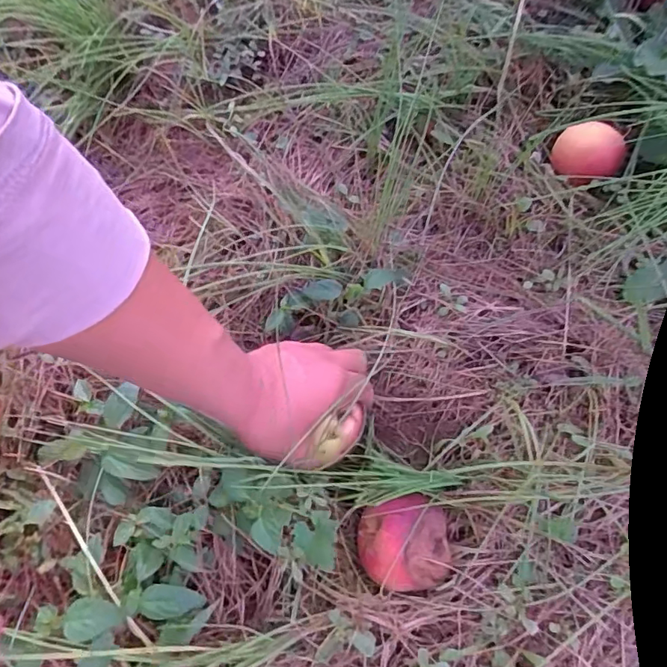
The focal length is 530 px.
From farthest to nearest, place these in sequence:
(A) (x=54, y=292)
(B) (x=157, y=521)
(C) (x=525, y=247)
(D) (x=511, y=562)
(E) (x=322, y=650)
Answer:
1. (C) (x=525, y=247)
2. (D) (x=511, y=562)
3. (B) (x=157, y=521)
4. (E) (x=322, y=650)
5. (A) (x=54, y=292)

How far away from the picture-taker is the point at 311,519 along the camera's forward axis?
401 millimetres

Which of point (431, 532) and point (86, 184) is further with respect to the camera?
point (431, 532)

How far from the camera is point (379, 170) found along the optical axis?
629 millimetres

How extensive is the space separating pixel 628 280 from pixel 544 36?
290mm

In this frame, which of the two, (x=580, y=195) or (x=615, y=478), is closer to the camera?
(x=615, y=478)

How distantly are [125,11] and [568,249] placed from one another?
0.584 metres

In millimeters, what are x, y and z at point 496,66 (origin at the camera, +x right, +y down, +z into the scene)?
(179, -294, 578)

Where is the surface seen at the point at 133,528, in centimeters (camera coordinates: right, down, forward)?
(-15.8, 15.4, 41.6)

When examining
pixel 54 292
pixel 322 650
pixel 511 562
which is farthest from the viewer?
pixel 511 562

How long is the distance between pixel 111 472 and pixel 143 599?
4.01 inches

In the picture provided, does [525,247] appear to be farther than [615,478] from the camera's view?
Yes

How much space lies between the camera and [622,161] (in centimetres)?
58.5

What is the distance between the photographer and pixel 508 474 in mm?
454

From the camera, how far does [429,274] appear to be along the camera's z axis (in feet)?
1.817

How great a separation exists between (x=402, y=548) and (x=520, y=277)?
304mm

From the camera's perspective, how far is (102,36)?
59.7 centimetres

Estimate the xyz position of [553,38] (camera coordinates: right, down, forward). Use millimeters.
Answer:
(248, -333, 592)

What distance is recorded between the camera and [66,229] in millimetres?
247

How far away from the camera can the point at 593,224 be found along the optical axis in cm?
54.0

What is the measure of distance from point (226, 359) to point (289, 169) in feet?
1.166

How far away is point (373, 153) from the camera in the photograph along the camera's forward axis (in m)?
0.622

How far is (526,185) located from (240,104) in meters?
0.339
